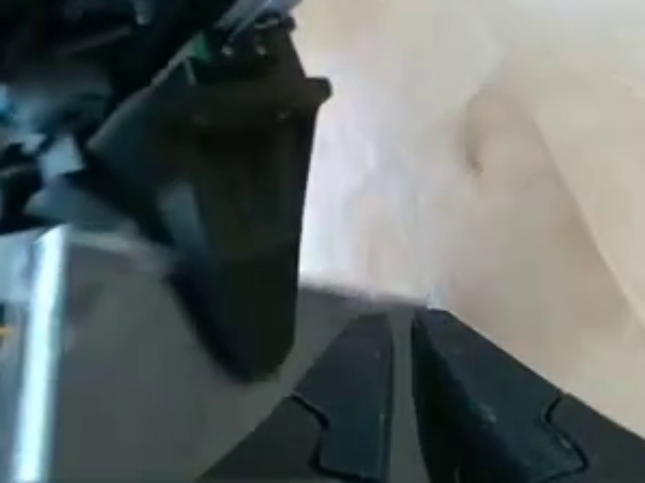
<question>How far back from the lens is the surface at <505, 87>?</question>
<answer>around 23.4 centimeters</answer>
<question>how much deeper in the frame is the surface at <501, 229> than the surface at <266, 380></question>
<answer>around 4.9 centimeters</answer>
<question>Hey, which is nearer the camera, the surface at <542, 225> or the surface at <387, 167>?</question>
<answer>the surface at <542, 225></answer>
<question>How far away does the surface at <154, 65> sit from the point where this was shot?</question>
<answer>around 16.8 centimeters</answer>
